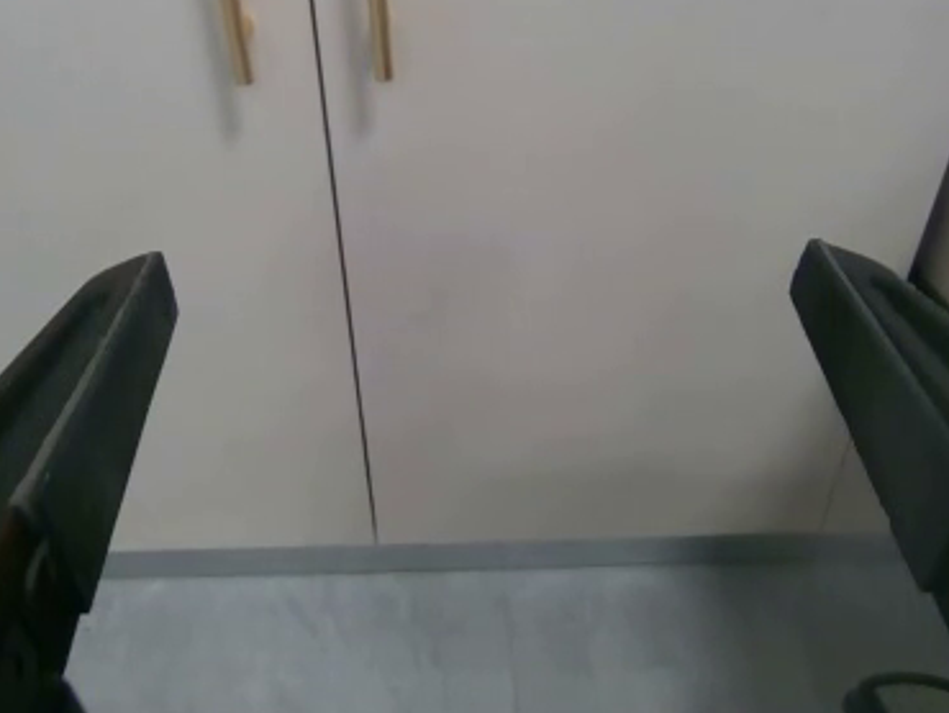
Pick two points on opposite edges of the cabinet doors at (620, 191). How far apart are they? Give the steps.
Actual span: about 39.8 cm
Edge pixels: (339, 191), (934, 191)
Span in the image = 934 - 339 = 595 px
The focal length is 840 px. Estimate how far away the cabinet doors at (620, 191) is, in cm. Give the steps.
Depth = focal length * actual span / span in the image = 840 * 39.8 / 595 = 56.2 cm
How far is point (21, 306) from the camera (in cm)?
59.2
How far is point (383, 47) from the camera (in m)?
0.471
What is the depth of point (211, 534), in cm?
76.1
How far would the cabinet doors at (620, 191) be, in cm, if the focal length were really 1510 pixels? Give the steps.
Depth = focal length * actual span / span in the image = 1510 * 39.8 / 595 = 101.0 cm
